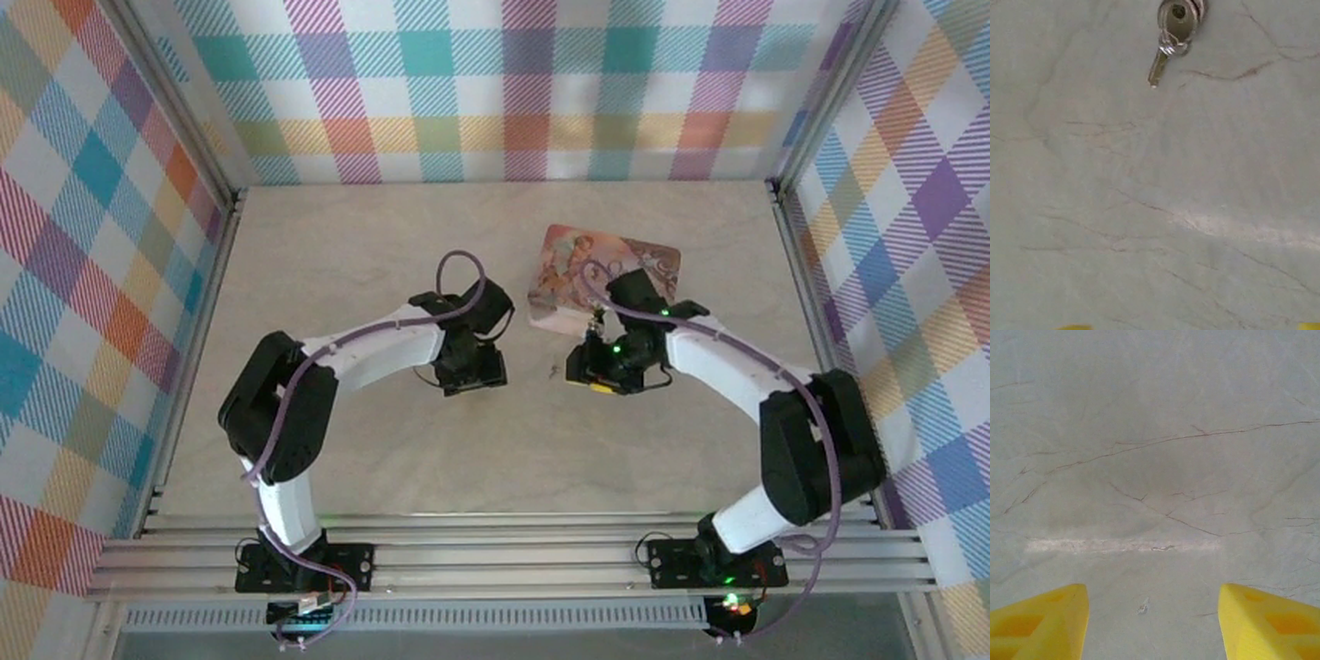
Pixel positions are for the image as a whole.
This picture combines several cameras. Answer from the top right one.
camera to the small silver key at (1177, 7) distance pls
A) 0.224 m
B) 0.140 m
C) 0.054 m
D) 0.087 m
B) 0.140 m

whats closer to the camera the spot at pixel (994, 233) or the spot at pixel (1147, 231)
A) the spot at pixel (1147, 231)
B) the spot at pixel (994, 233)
A) the spot at pixel (1147, 231)

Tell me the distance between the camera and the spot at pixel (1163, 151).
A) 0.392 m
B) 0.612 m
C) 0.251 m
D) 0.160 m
D) 0.160 m

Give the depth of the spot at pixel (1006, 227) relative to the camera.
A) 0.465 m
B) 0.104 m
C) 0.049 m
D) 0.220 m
D) 0.220 m

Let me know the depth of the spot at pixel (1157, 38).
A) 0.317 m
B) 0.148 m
B) 0.148 m

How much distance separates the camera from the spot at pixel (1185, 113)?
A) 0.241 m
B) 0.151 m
B) 0.151 m

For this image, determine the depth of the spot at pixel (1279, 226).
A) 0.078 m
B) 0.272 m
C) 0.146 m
C) 0.146 m

